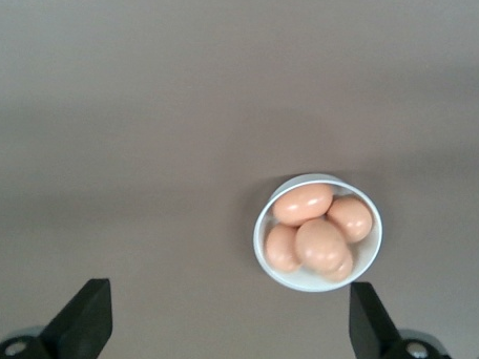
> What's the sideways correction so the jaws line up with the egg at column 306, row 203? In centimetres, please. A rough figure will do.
Right by 5 centimetres.
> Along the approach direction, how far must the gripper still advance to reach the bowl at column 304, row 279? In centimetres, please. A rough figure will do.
22 centimetres.
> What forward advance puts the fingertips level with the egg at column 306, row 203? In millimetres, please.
212 millimetres.
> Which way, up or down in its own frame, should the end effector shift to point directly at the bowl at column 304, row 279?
Down.
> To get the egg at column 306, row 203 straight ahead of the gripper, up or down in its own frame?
Down.
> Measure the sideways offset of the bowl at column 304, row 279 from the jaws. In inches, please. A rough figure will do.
Right by 2 inches.
